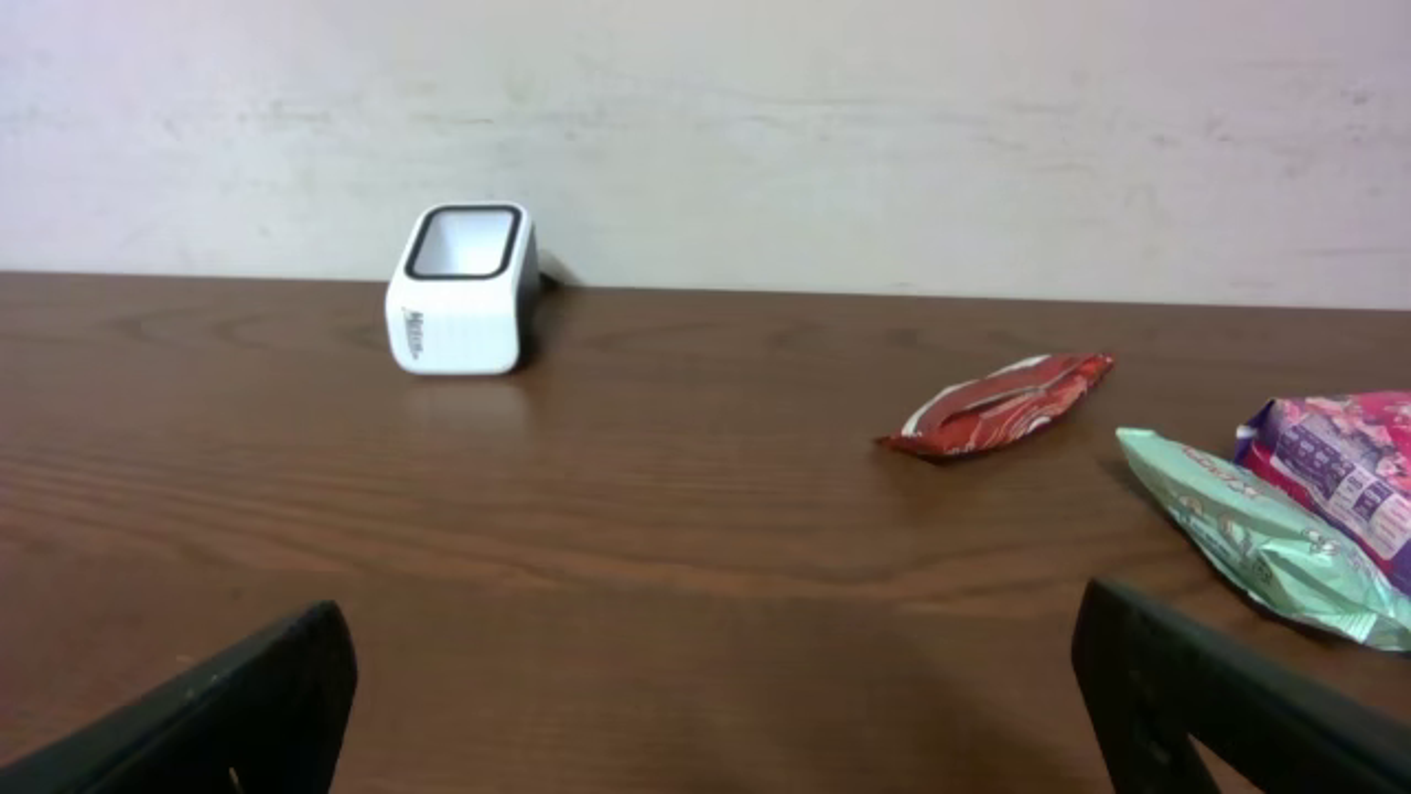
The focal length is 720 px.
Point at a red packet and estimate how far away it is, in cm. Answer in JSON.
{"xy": [997, 406], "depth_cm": 40.6}
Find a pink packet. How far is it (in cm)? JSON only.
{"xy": [1345, 468], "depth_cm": 33.0}
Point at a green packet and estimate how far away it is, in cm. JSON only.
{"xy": [1253, 537], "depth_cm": 29.0}
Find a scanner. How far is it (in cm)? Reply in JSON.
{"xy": [461, 287], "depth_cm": 46.7}
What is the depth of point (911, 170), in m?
0.554
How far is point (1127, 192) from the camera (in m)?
0.547
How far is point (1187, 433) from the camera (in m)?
0.424
